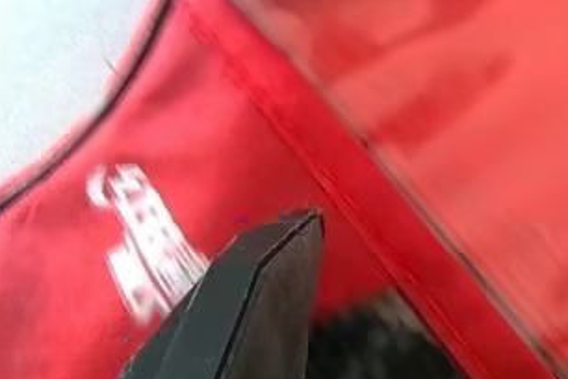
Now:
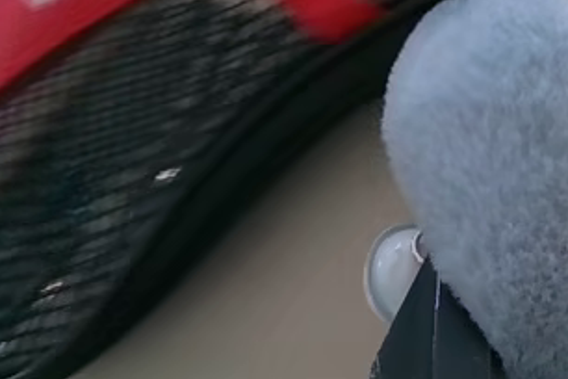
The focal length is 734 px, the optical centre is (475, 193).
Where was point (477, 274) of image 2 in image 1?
out of view
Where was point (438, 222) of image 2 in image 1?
out of view
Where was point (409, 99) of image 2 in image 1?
out of view
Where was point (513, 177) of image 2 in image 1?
out of view
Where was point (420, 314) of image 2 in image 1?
on the gripper
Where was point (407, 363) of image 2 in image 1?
on the gripper
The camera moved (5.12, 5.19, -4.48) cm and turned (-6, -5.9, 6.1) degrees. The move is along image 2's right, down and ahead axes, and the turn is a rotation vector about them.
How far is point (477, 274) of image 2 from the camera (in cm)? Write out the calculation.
In image 1: out of view, so can't triangulate
Depth by eye: about 8.9 cm
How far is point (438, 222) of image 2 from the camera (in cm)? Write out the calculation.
In image 1: out of view, so can't triangulate
Depth by eye: about 9.1 cm
